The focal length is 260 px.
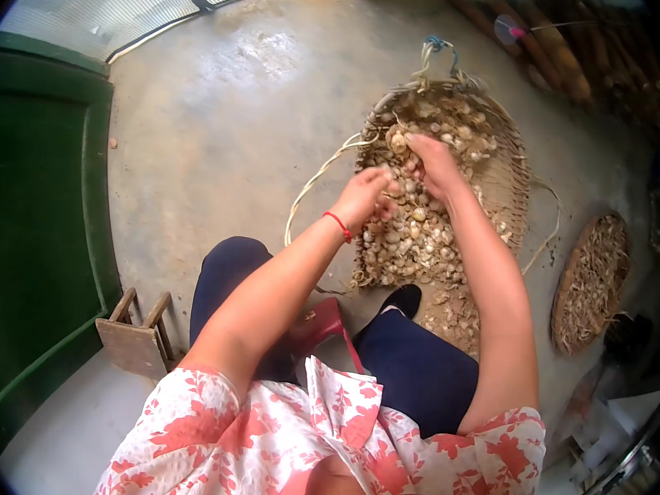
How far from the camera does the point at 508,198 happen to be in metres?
0.507

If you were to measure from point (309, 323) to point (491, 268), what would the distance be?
336mm

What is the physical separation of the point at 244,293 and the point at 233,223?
346 millimetres

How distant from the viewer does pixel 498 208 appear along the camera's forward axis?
52.6 cm

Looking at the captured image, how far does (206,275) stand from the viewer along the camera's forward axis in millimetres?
361

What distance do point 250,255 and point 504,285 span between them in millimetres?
360

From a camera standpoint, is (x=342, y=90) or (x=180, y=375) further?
(x=342, y=90)

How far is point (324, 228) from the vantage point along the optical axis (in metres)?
0.344

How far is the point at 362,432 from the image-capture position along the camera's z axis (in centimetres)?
19.4

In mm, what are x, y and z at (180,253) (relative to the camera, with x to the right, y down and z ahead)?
(-392, 16, 600)

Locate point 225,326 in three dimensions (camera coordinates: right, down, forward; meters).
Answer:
(-0.118, 0.090, 0.267)

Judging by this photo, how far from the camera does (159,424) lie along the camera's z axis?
0.133m

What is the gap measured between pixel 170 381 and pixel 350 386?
189 millimetres

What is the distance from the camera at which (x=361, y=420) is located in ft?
0.687

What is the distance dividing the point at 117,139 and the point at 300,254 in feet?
2.255

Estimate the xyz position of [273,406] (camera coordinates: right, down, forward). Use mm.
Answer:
(-56, 157, 218)

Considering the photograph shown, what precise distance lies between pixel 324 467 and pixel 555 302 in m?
0.831

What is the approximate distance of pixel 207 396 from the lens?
18.1 cm

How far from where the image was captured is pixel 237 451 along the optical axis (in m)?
0.151
